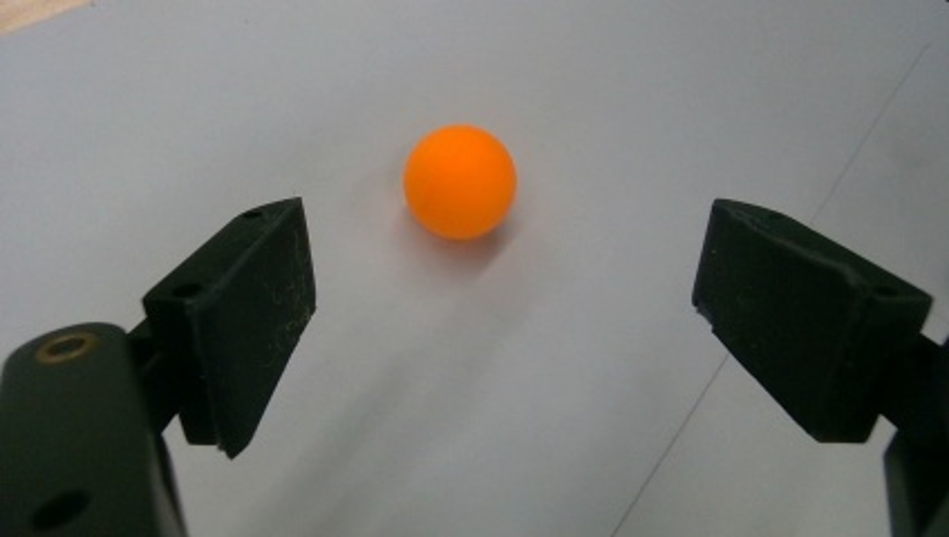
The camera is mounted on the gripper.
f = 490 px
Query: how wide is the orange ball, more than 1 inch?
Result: yep
